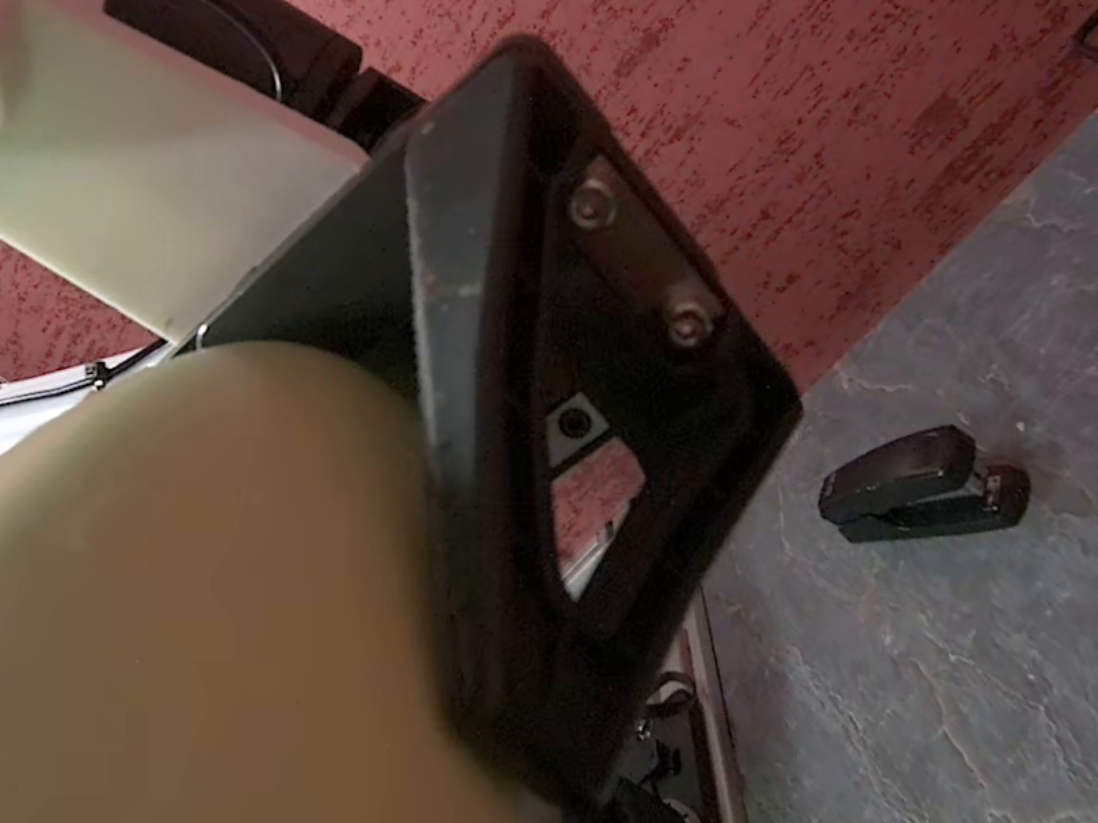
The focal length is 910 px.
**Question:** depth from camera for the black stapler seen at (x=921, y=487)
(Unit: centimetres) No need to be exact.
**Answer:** 45 centimetres.

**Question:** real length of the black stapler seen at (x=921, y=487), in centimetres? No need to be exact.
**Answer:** 10 centimetres.

